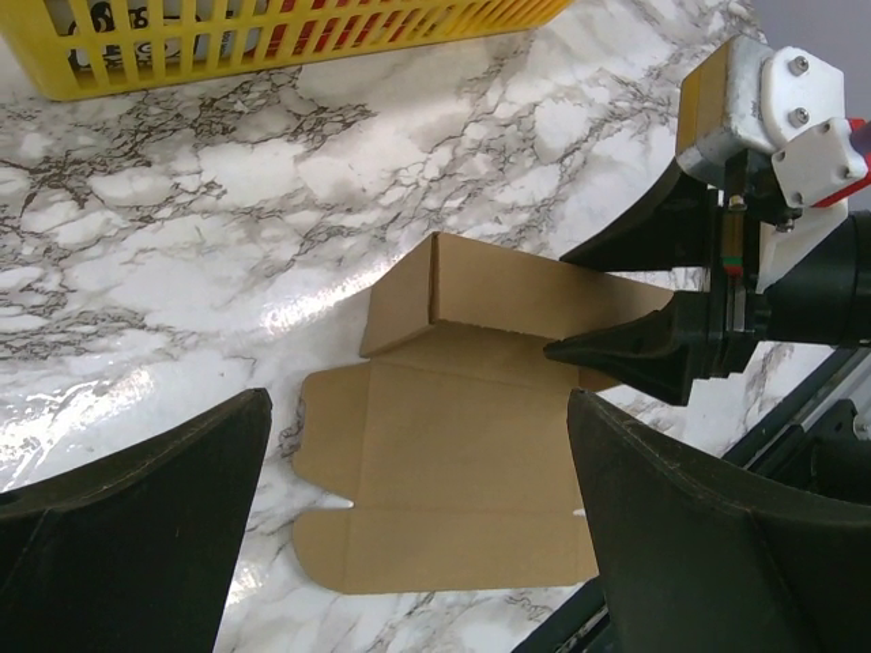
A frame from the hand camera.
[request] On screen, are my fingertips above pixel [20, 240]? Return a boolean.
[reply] false
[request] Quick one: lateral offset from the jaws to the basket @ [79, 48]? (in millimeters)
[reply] left by 159 millimeters
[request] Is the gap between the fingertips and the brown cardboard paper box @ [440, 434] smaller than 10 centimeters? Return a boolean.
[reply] false
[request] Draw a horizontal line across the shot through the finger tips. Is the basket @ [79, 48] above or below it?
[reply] above
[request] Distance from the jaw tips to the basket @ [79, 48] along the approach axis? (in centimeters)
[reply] 17.5 centimeters
